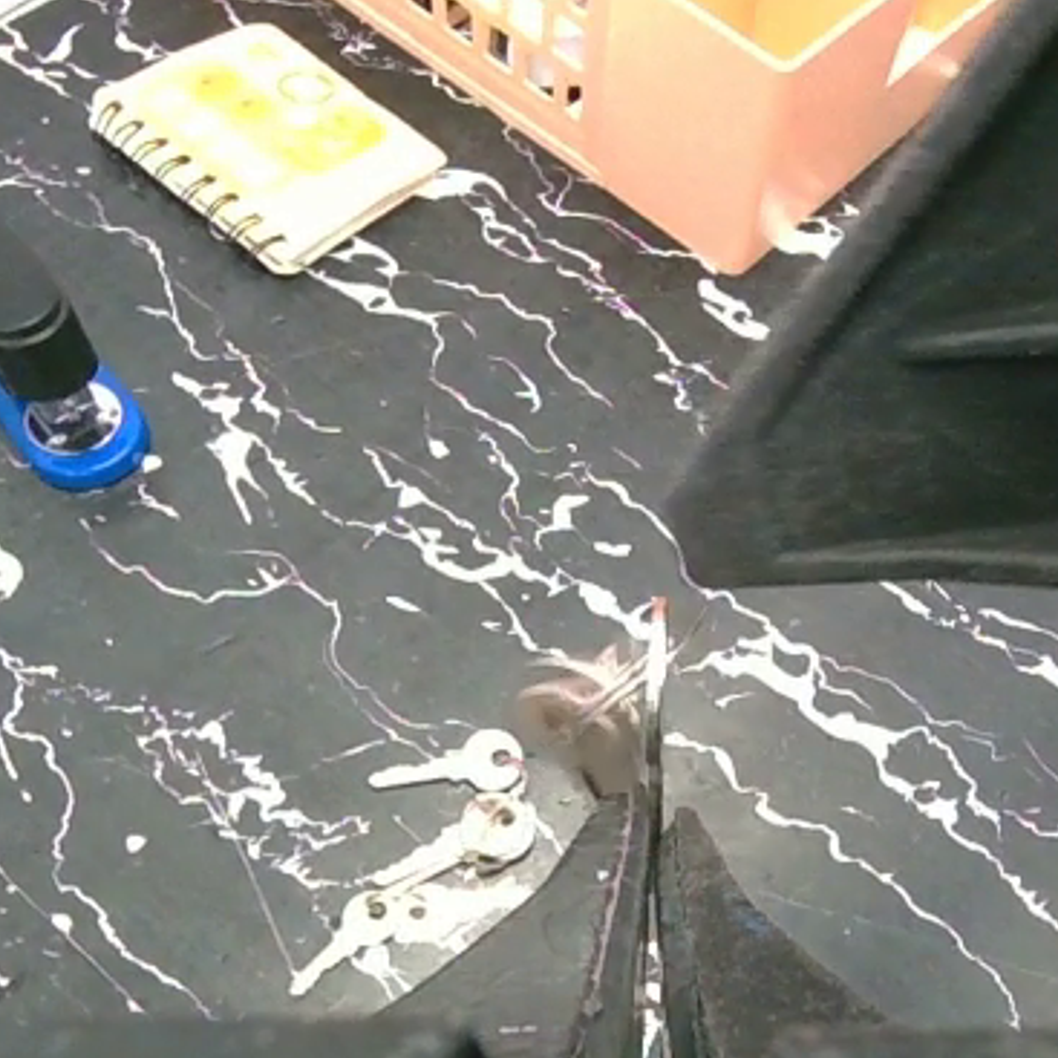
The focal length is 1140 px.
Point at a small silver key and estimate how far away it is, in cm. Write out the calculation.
Pixel: (370, 921)
Opposite edges: (293, 996), (387, 902)
Apparent span = √((387 − 293)² + (996 − 902)²) = 133 px
Real span ≈ 3.4 cm
Depth = focal length × real span / apparent span = 1140 × 3.4 / 133 = 29.1 cm
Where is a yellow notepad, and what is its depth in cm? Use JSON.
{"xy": [278, 151], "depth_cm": 40.5}
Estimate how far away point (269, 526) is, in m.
0.35
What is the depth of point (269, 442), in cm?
36.8
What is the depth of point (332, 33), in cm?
45.2
